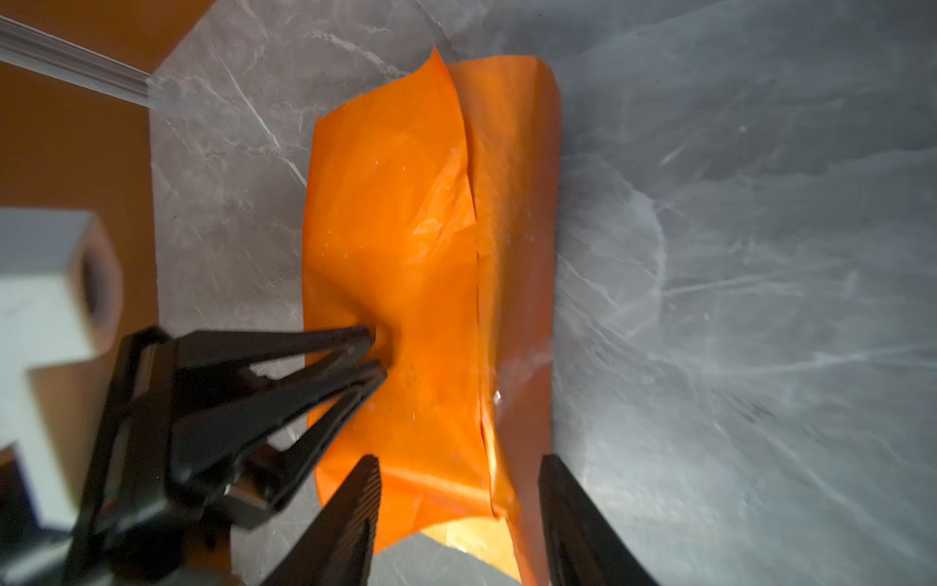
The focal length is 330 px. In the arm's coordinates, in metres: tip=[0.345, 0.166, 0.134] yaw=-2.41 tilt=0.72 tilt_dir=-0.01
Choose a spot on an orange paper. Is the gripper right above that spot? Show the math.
Orange paper: pixel (434, 167)
Where the gripper would land: (570, 377)
Error right in the picture ≈ -0.042 m
Error up in the picture ≈ 0.102 m
Picture right, in the arm's axes = (cos(yaw), sin(yaw)) = (cos(-2.41), sin(-2.41)) = (-0.744, -0.668)
Picture up, in the arm's axes = (-sin(yaw), cos(yaw)) = (0.668, -0.744)
Move = error right × picture right + error up × picture up = -0.042 × (-0.744, -0.668) + 0.102 × (0.668, -0.744) = (0.099, -0.048) m
Goal = tip + move = (0.345, 0.166) + (0.099, -0.048) = (0.444, 0.118) m
Length of the move = √(0.099² + (-0.048)²) = 0.110 m
Lined up (within 0.02 m)? 0.110 ≥ 0.02, so no
